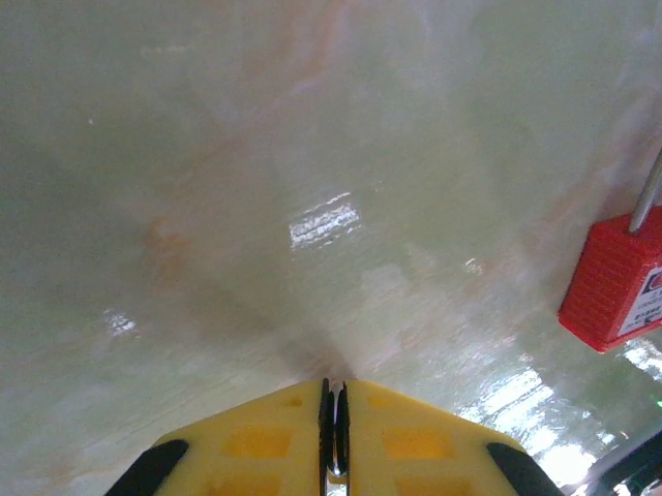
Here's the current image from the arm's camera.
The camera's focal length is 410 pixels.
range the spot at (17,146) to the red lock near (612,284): 166 mm.
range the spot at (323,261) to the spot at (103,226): 47 mm.
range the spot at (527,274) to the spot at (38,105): 139 mm.
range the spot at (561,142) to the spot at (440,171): 41 mm.
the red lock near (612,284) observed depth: 138 mm.
